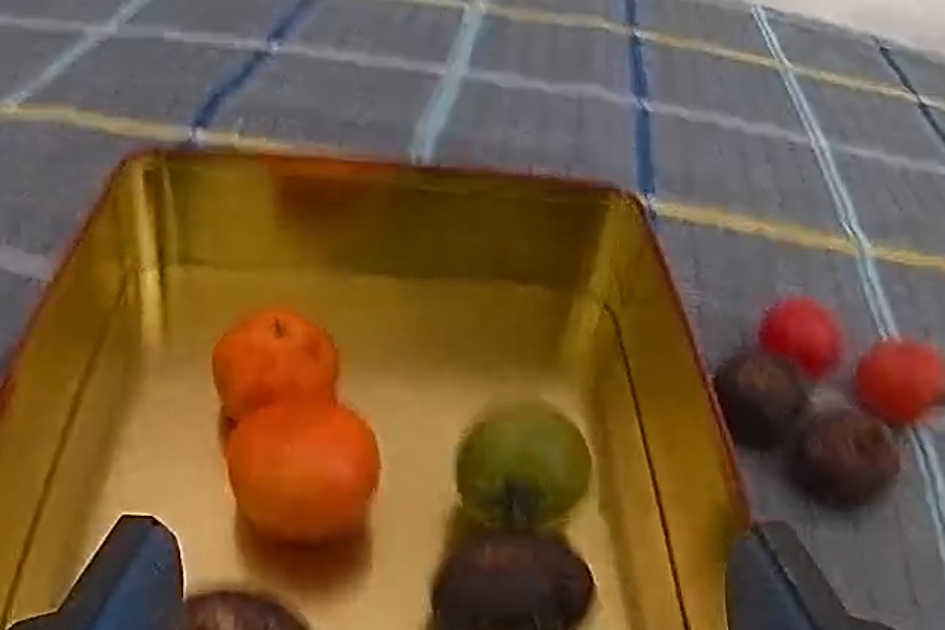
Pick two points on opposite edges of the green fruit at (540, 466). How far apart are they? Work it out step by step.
Actual size ≈ 3.6 cm
Edge pixels: (455, 458), (592, 472)
Apparent size = √((592 − 455)² + (472 − 458)²) = 138 px
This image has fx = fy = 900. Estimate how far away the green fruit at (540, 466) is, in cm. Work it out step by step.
Distance = focal length × actual size / apparent size = 900 × 3.6 / 138 = 23.5 cm
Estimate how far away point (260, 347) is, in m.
0.250
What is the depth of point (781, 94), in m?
0.519
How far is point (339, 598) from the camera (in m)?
0.222
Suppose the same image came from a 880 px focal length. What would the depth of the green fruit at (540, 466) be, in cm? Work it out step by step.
Distance = focal length × actual size / apparent size = 880 × 3.6 / 138 = 23.0 cm
